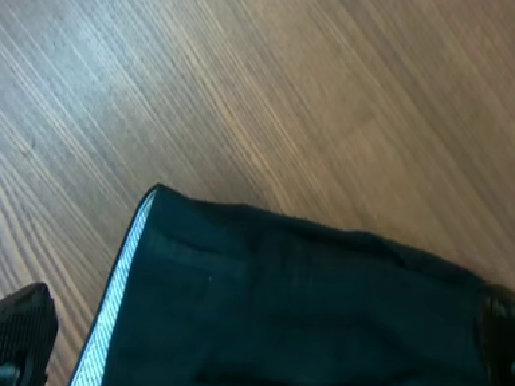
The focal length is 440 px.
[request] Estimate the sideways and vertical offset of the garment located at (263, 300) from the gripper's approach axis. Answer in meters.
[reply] left: 0.003 m, then down: 0.130 m
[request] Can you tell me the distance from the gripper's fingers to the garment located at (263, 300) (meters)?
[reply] 0.185 m
